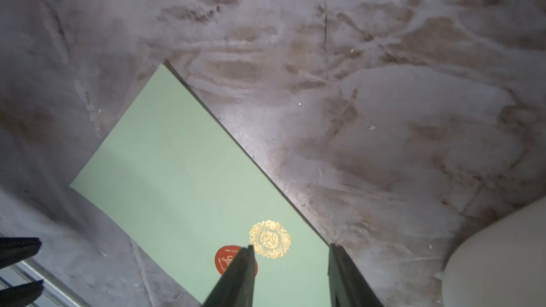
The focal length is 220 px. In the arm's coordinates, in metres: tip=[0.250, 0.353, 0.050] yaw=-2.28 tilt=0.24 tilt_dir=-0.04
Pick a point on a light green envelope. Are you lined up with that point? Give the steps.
Light green envelope: pixel (169, 176)
Where the gripper would land: (302, 210)
Offset right in the picture ≈ -0.083 m
Offset up in the picture ≈ 0.015 m
Picture right, in the arm's axes = (cos(yaw), sin(yaw)) = (cos(-2.28), sin(-2.28)) = (-0.651, -0.759)
Picture up, in the arm's axes = (-sin(yaw), cos(yaw)) = (0.759, -0.651)
Move = offset right * picture right + offset up * picture up = -0.083 * (-0.651, -0.759) + 0.015 * (0.759, -0.651) = (0.065, 0.053) m
Goal = tip + move = (0.250, 0.353) + (0.065, 0.053) = (0.315, 0.406) m
Distance to move = sqrt(0.065^2 + 0.053^2) = 0.084 m
Lined up (within 0.02 m)? 0.084 >= 0.02, so no
